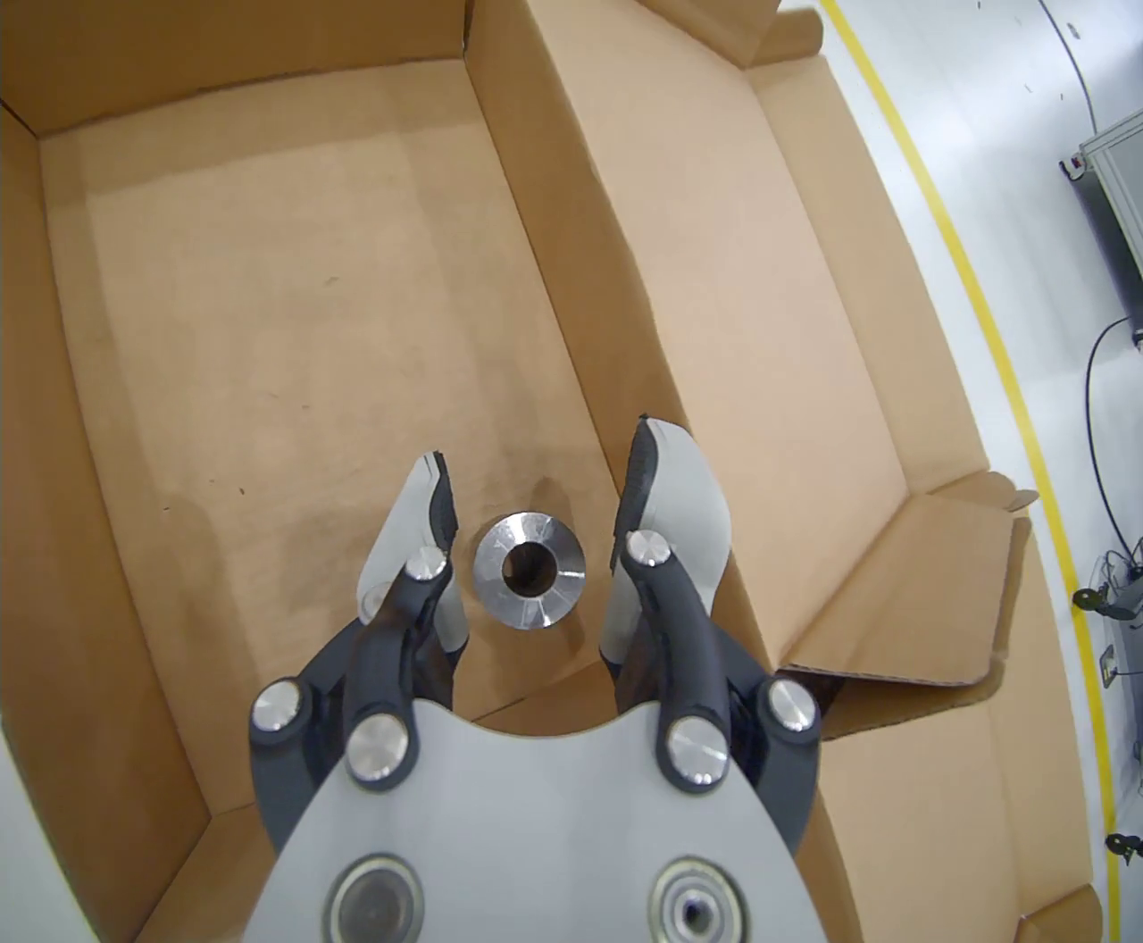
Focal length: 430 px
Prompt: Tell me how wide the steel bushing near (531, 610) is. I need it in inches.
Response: around 1.5 in

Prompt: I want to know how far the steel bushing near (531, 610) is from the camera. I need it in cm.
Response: around 13.9 cm

